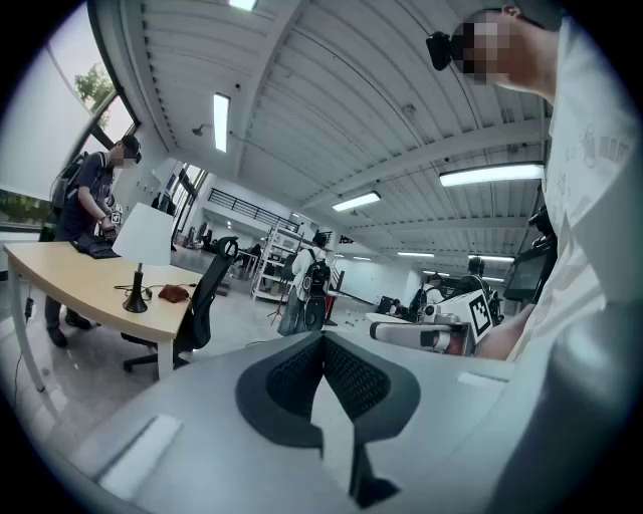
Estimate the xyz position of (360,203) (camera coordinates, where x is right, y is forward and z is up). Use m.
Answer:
(0.726, 2.643, 0.993)

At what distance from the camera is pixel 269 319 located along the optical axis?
2.579m

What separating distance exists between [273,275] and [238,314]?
1502mm

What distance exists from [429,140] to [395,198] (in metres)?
1.430

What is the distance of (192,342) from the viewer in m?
0.670

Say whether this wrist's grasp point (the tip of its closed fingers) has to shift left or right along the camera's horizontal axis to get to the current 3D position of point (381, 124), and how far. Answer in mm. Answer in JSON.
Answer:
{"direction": "right", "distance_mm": 693}

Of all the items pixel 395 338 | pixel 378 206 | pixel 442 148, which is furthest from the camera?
pixel 378 206

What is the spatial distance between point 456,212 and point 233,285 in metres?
5.232

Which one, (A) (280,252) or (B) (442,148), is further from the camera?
(A) (280,252)

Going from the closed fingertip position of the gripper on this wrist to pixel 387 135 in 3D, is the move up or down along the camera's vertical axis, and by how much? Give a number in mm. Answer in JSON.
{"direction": "up", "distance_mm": 1546}

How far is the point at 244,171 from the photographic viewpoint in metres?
3.223

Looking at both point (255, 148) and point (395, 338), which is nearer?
point (395, 338)

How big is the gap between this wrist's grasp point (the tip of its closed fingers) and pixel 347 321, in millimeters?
4076

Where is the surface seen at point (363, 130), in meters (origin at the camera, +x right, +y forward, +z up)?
(0.525, 1.507, 1.576)

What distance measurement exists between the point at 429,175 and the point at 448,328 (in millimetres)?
2524

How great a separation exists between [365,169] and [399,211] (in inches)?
54.81

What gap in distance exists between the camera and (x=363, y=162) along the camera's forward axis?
6.781 ft

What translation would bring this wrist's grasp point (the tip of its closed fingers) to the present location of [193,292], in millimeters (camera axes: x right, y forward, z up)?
(-747, 607, -153)

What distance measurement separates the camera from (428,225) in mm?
2990

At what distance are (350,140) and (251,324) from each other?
10.084ft

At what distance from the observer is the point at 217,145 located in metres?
1.826

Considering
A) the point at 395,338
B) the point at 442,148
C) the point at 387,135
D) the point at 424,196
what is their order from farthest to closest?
the point at 424,196, the point at 387,135, the point at 442,148, the point at 395,338

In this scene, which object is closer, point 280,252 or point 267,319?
point 267,319

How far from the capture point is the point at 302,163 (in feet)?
8.234

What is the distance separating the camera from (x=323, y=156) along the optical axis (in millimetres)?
2200

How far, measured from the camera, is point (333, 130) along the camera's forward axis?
1.634 metres

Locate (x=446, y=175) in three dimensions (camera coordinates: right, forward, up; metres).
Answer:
(1.442, 1.309, 0.943)
